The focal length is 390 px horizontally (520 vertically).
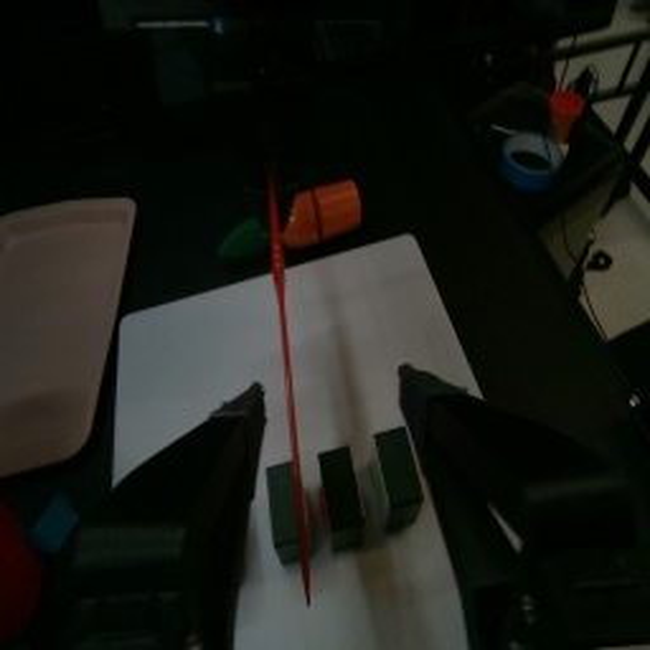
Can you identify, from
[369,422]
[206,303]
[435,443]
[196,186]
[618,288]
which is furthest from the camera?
[618,288]

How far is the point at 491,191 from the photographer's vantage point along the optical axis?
1.346 ft

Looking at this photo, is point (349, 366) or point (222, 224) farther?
point (222, 224)

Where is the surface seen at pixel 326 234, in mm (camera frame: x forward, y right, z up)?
(374, 0, 66)

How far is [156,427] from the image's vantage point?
0.989 ft

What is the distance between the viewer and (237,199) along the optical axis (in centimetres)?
43.8

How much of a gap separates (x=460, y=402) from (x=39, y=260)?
464 mm

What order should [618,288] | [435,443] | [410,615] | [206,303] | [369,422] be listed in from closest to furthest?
[435,443], [410,615], [369,422], [206,303], [618,288]

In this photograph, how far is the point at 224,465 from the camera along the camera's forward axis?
0.294 ft

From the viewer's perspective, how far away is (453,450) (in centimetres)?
10.0

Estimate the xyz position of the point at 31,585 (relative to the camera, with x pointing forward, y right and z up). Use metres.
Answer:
(0.230, -0.175, -0.115)

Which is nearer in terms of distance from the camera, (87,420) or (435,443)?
(435,443)

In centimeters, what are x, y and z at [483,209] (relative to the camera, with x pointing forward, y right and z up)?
(39.8, 16.0, 9.0)

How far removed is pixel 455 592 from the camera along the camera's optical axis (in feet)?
0.751

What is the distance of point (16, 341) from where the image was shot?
1.173 feet

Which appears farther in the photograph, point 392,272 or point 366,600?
point 392,272

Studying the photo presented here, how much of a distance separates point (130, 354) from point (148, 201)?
0.172m

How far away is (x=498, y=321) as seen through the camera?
1.071 feet

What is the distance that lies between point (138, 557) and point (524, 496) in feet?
0.233

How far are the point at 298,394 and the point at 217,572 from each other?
0.204 metres

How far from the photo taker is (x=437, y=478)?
0.118 metres

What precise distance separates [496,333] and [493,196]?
0.462 ft

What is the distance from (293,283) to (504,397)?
19.3 cm
